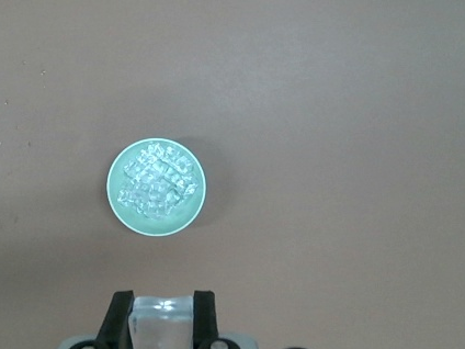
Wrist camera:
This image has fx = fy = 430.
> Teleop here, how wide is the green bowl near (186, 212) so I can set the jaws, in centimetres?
Around 13.5 cm, I'd say.
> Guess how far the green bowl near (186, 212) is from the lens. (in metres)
It's about 0.591 m away.
